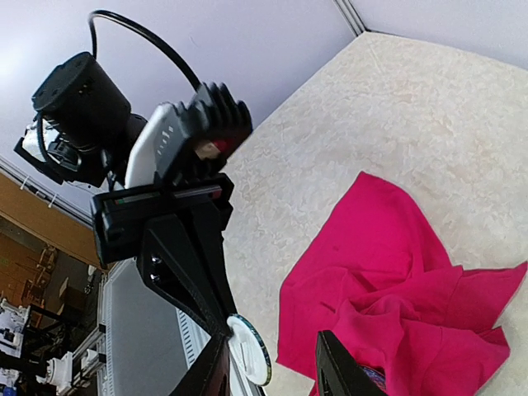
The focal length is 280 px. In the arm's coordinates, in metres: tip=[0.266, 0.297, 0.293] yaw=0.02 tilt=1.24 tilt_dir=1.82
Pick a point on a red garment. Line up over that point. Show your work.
Red garment: pixel (376, 280)
Where the gripper would land: (377, 370)
Offset right in the picture ~ -0.001 m
Offset up in the picture ~ 0.126 m
Picture right, in the arm's axes = (cos(yaw), sin(yaw)) = (cos(0.02), sin(0.02)) = (1.000, 0.020)
Picture up, in the arm's axes = (-sin(yaw), cos(yaw)) = (-0.020, 1.000)
Move = offset right * picture right + offset up * picture up = -0.001 * (1.000, 0.020) + 0.126 * (-0.020, 1.000) = (-0.004, 0.126) m
Target = tip + move = (0.266, 0.297) + (-0.004, 0.126) = (0.262, 0.423) m
Distance to move = sqrt((-0.004)**2 + 0.126**2) = 0.126 m
Lined up before moving (within 0.02 m)? 0.126 >= 0.02, so no
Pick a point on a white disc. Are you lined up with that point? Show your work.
White disc: pixel (246, 344)
Where the gripper would land: (377, 370)
Offset right in the picture ~ -0.032 m
Offset up in the picture ~ 0.009 m
Picture right, in the arm's axes = (cos(yaw), sin(yaw)) = (cos(0.02), sin(0.02)) = (1.000, 0.020)
Picture up, in the arm's axes = (-sin(yaw), cos(yaw)) = (-0.020, 1.000)
Move = offset right * picture right + offset up * picture up = -0.032 * (1.000, 0.020) + 0.009 * (-0.020, 1.000) = (-0.032, 0.008) m
Target = tip + move = (0.266, 0.297) + (-0.032, 0.008) = (0.234, 0.305) m
Distance to move = sqrt((-0.032)**2 + 0.008**2) = 0.033 m
Lined up (within 0.02 m)? 0.033 >= 0.02, so no
